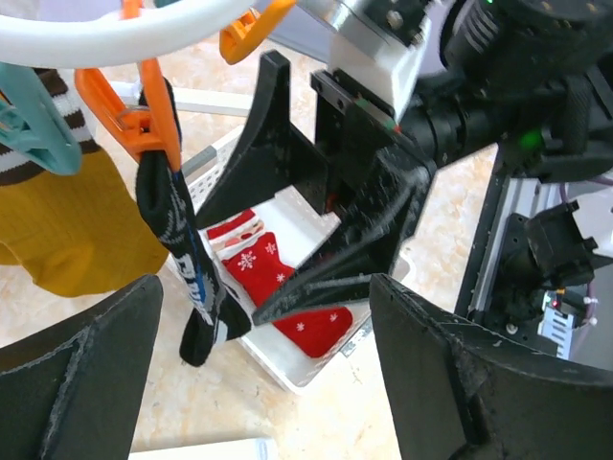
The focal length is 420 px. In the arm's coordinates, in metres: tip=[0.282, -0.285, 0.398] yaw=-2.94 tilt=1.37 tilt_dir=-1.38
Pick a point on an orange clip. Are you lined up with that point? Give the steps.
Orange clip: pixel (141, 117)
Where the gripper would land if it went straight down: (242, 404)
Offset right in the picture ≈ -0.045 m
Offset up in the picture ≈ 0.049 m
Picture right, in the arm's axes = (cos(yaw), sin(yaw)) = (cos(-2.94), sin(-2.94)) = (-0.980, -0.200)
Picture up, in the arm's axes = (-sin(yaw), cos(yaw)) = (0.200, -0.980)
Move = offset right · picture right + offset up · picture up = -0.045 · (-0.980, -0.200) + 0.049 · (0.200, -0.980) = (0.054, -0.039) m
Target = tip + move = (0.282, -0.285) + (0.054, -0.039) = (0.336, -0.324) m
Length of the move = √(0.054² + (-0.039)²) = 0.067 m
Lined up (within 0.02 m)? 0.067 ≥ 0.02, so no
